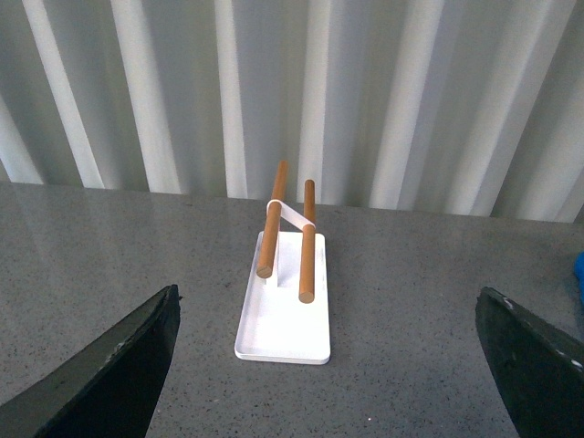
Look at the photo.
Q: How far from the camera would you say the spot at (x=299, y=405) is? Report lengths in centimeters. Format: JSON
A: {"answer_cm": 36.0}
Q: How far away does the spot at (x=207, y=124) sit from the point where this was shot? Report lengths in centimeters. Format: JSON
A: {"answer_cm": 67.6}
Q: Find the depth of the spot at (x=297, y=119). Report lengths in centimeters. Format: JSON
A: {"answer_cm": 64.4}
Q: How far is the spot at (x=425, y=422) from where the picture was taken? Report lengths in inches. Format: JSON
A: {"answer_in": 13.8}
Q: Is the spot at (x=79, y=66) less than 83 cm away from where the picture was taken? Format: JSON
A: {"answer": true}
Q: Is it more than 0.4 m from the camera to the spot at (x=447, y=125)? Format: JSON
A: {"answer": true}
